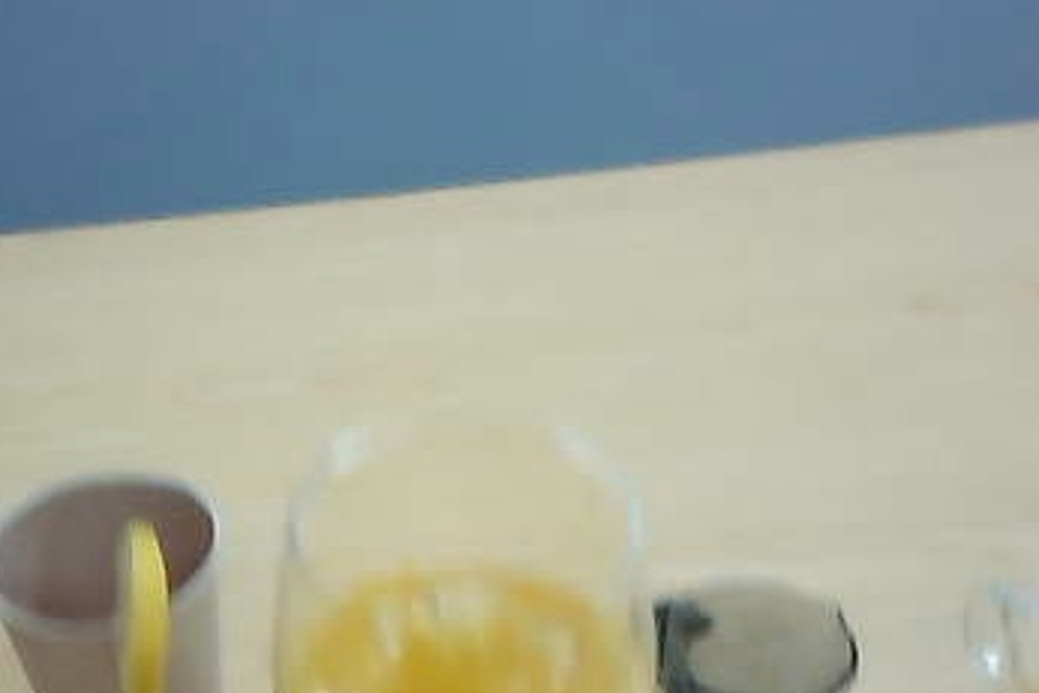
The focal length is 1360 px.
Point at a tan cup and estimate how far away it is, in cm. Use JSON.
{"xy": [106, 637], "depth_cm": 37.9}
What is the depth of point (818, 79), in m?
1.938
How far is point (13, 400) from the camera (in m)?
0.637
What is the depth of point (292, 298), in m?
0.707
